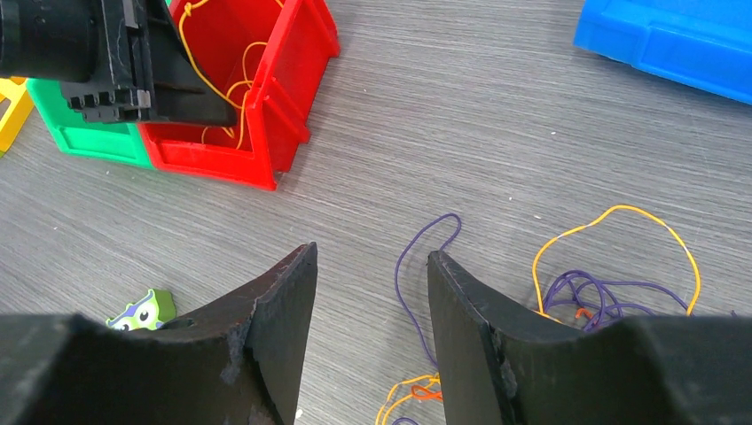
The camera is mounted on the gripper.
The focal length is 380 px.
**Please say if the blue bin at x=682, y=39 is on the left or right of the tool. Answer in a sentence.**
To line up with the blue bin at x=682, y=39, the gripper must shift right.

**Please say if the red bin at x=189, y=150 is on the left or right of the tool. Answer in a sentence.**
To line up with the red bin at x=189, y=150, the gripper must shift left.

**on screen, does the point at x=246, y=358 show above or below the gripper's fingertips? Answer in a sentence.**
The point at x=246, y=358 appears below the gripper's fingertips in the shot.

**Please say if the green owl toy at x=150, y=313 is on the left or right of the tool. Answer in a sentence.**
To line up with the green owl toy at x=150, y=313, the gripper must shift left.

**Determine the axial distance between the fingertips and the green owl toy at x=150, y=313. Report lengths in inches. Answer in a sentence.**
The green owl toy at x=150, y=313 lies ahead of the gripper tips, along the gripper axis, by 1.7 in.

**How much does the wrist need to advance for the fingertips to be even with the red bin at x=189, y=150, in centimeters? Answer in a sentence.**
The forward offset of the red bin at x=189, y=150 from the gripper's fingertips along the approach axis is 14.7 cm.

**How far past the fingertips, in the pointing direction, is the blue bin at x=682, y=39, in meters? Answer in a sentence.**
Along the tool axis, the blue bin at x=682, y=39 sits beyond the tool tip by 0.133 m.

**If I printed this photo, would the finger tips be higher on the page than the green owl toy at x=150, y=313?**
Yes.

